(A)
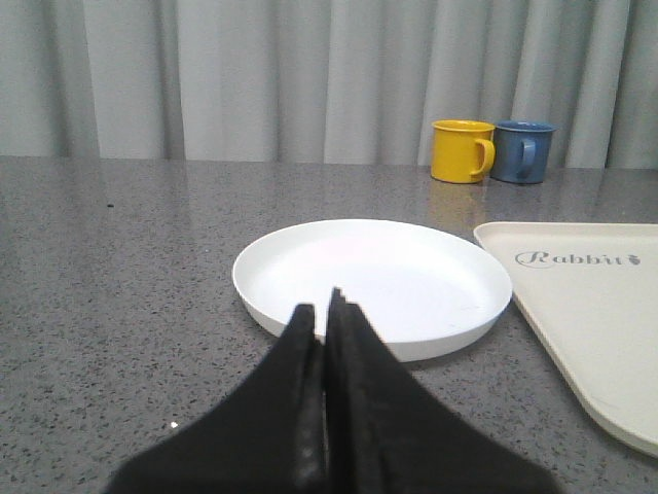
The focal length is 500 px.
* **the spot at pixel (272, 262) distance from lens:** 15.0in
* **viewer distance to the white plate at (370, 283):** 14.5in
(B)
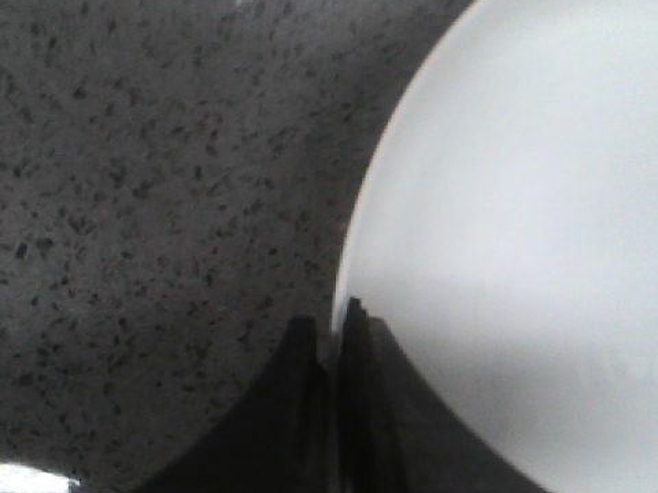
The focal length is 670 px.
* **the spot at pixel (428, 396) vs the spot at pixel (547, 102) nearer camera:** The spot at pixel (428, 396)
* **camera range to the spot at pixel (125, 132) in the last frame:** 6.4in
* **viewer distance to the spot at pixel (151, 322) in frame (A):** 12.3in
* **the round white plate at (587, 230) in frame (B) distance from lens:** 6.9in
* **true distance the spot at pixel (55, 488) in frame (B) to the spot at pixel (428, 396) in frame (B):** 4.1in
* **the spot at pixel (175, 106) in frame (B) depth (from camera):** 6.5in
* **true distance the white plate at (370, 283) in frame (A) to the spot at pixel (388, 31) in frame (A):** 16.9in
